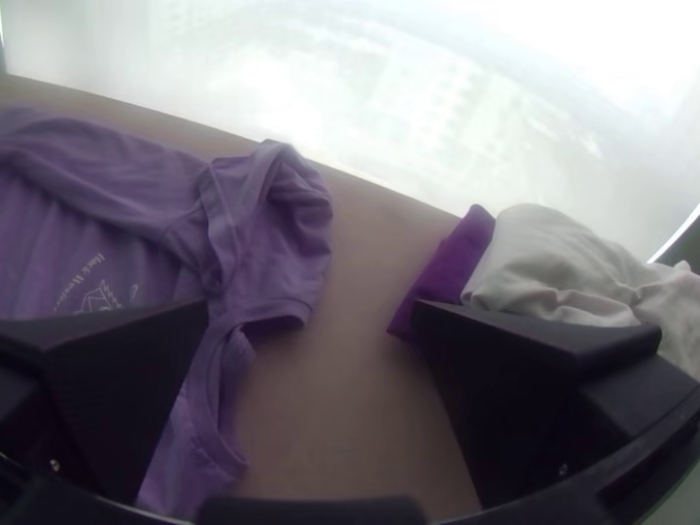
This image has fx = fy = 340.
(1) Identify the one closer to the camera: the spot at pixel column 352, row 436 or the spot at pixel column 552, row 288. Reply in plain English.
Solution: It looks like the spot at pixel column 552, row 288 is nearer.
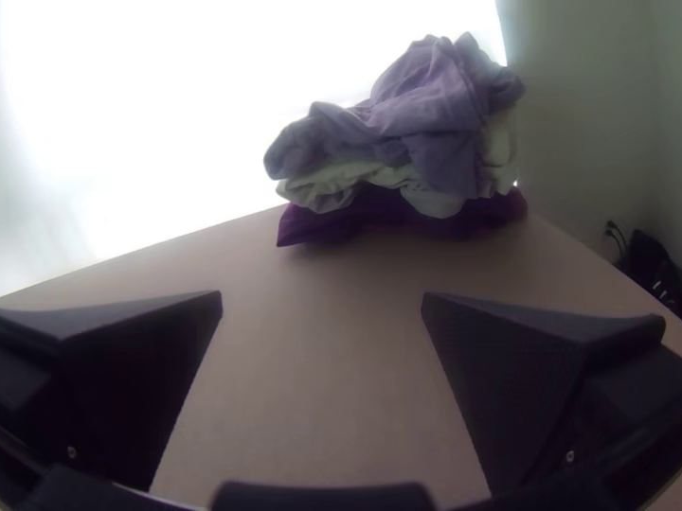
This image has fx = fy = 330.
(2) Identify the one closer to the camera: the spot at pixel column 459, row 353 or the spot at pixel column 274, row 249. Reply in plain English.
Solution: It looks like the spot at pixel column 459, row 353 is nearer.
